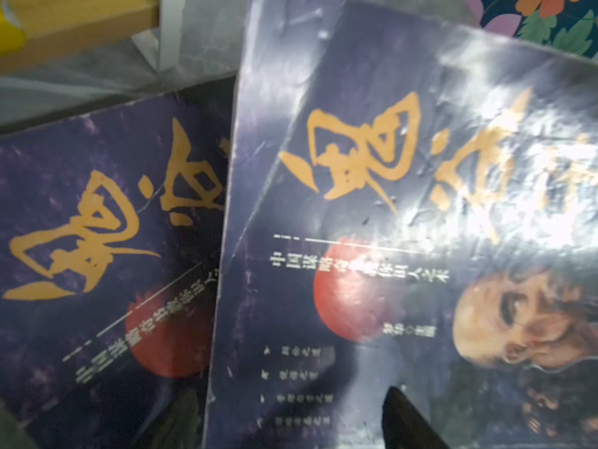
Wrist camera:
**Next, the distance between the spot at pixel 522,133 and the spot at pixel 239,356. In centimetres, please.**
12.1 cm

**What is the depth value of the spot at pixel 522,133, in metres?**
0.105 m

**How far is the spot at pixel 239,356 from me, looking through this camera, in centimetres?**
8.9 cm

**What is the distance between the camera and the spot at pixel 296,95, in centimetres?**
8.9 cm

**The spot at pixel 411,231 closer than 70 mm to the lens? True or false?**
false

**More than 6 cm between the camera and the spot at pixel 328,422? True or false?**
true

